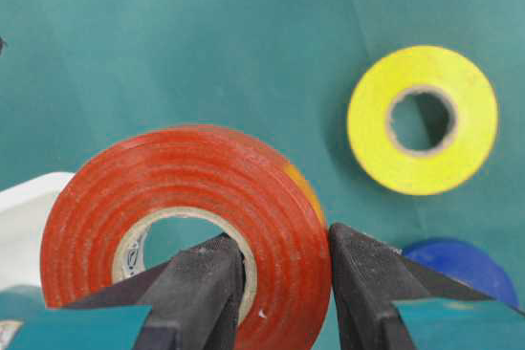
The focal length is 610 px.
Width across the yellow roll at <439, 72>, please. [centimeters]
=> 7.5 centimeters wide.
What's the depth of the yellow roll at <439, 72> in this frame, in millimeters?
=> 309 millimeters, roughly.
